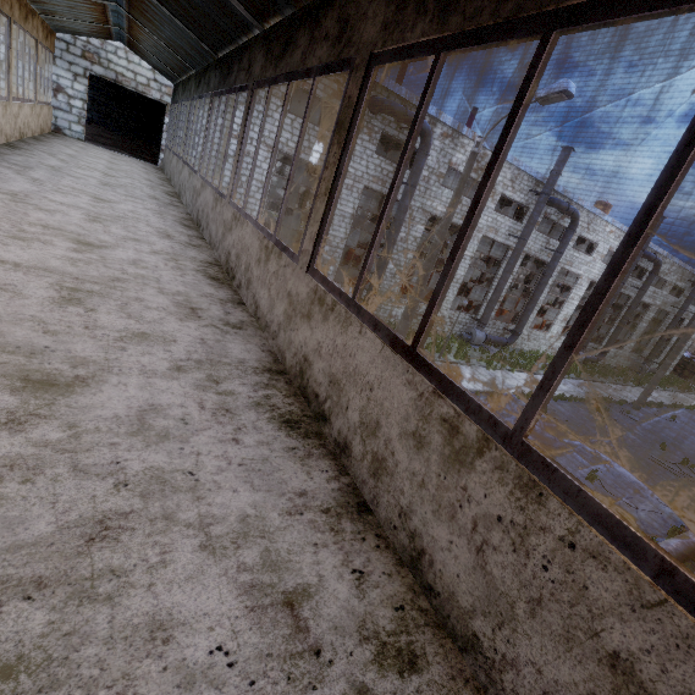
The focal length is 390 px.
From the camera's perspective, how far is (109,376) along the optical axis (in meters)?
2.45

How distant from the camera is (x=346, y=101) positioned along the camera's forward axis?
2908 millimetres

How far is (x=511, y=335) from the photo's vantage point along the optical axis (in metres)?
29.0

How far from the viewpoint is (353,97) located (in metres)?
2.82

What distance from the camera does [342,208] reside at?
19929mm

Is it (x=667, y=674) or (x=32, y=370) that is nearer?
(x=667, y=674)

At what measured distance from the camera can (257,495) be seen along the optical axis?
6.36 feet

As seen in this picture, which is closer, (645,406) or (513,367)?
(513,367)

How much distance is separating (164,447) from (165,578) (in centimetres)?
75

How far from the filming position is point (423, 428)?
6.02 feet

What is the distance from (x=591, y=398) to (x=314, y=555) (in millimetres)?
27502

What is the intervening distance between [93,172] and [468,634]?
11220 mm

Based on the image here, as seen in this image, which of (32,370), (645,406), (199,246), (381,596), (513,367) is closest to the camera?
(381,596)

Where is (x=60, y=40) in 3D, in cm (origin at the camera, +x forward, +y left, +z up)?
(1349, 923, 987)

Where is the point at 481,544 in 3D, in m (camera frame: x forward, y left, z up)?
(1.48, -0.53, -0.77)

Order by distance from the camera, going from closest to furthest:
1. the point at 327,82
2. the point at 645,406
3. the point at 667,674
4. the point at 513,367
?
the point at 667,674
the point at 327,82
the point at 513,367
the point at 645,406

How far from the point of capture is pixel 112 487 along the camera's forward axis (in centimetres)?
172

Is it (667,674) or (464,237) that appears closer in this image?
(667,674)

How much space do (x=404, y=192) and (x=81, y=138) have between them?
13.4 metres

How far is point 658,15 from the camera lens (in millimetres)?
1226

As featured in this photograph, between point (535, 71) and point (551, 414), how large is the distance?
20581mm

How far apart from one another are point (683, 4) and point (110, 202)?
7933mm

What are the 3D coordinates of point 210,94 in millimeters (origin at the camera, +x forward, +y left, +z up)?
(7959, 2638, 4904)
